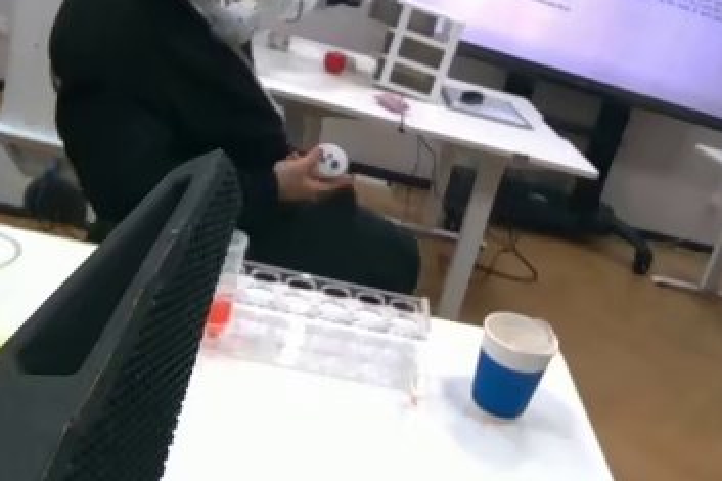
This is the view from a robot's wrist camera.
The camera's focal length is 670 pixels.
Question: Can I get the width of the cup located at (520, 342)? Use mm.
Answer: 65 mm.

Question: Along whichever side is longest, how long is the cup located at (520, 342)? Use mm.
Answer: 106 mm.

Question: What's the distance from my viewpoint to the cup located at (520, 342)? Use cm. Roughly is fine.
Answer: 68 cm.

